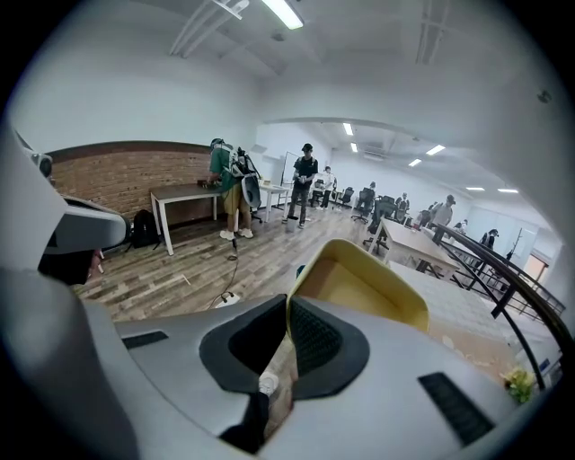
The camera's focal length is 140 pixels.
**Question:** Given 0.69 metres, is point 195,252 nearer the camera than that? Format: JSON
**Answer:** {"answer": false}

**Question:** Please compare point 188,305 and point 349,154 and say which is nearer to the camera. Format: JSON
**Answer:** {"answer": "point 188,305"}

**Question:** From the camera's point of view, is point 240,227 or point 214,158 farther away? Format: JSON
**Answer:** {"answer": "point 240,227"}

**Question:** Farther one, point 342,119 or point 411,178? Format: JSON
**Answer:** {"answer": "point 411,178"}

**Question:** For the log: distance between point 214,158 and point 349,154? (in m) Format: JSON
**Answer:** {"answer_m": 6.34}

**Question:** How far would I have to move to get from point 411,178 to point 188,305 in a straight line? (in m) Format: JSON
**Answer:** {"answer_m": 7.81}

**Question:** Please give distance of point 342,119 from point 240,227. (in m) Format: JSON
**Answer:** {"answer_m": 2.54}

